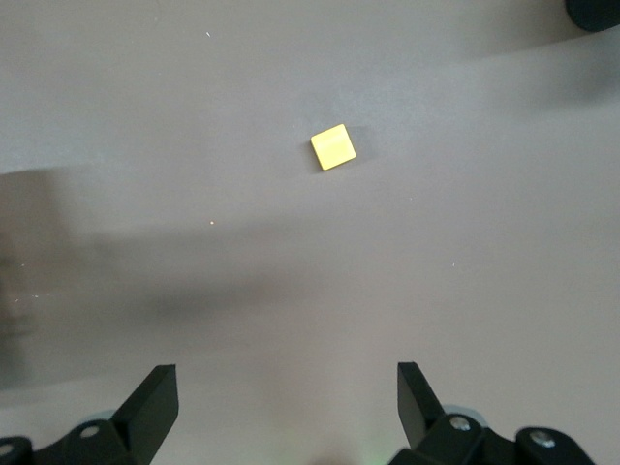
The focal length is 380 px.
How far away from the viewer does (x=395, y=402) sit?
65.7 cm

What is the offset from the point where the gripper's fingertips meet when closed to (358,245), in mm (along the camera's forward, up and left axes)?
(436, 41, -85)

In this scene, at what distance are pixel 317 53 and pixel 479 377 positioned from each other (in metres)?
0.595

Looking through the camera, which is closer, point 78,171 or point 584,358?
point 78,171

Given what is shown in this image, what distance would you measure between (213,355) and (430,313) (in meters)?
0.372

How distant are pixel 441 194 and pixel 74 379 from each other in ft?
2.262

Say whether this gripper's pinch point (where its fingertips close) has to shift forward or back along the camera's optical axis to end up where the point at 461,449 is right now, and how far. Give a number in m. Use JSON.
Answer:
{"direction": "back", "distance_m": 0.069}

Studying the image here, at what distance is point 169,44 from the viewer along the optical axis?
0.536 metres

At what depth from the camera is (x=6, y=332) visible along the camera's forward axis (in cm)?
62.0

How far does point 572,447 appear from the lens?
0.093 m

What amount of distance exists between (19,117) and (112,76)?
155 mm

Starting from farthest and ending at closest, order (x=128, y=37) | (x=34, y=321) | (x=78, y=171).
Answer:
(x=34, y=321) → (x=78, y=171) → (x=128, y=37)

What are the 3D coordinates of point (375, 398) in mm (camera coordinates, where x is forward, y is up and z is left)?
(655, -289, -110)

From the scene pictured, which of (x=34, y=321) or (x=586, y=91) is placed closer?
(x=586, y=91)

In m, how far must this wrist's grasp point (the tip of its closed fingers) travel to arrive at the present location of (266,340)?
0.486

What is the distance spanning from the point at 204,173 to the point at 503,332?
21.93 inches

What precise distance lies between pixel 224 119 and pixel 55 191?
0.939 ft

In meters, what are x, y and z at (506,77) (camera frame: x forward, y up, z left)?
(0.552, 0.233, -0.288)

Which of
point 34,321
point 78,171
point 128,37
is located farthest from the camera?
point 34,321

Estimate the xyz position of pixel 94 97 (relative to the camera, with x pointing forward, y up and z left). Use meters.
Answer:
(0.549, 0.202, 0.322)

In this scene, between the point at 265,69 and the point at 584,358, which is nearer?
the point at 265,69

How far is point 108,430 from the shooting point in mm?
106

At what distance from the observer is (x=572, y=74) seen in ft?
1.812

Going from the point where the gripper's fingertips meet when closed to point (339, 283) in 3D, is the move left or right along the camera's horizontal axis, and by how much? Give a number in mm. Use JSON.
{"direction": "right", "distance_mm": 55}

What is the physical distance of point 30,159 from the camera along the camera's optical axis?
0.565 metres

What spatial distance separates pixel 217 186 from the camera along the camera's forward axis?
57.8 centimetres

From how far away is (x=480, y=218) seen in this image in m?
0.594
